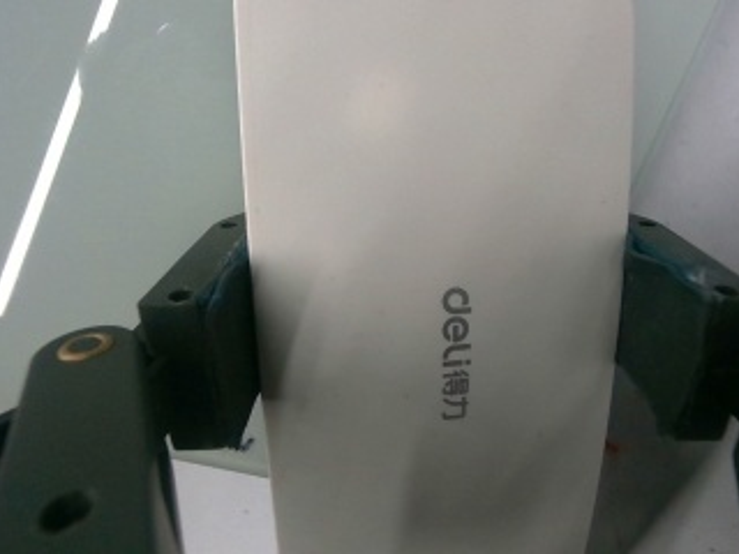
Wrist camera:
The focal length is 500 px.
* **distance from camera to the surface at (696, 423):** 0.071 m.
* **distance from camera to the surface at (675, 125):** 0.114 m.
* **distance from camera to the surface at (472, 123):** 0.081 m.
* **distance from camera to the surface at (345, 361):** 0.090 m.
* **distance from camera to the surface at (423, 511):** 0.099 m.
* **distance from camera to the surface at (691, 508):** 0.095 m.
* **depth reading for the surface at (523, 462):** 0.096 m.
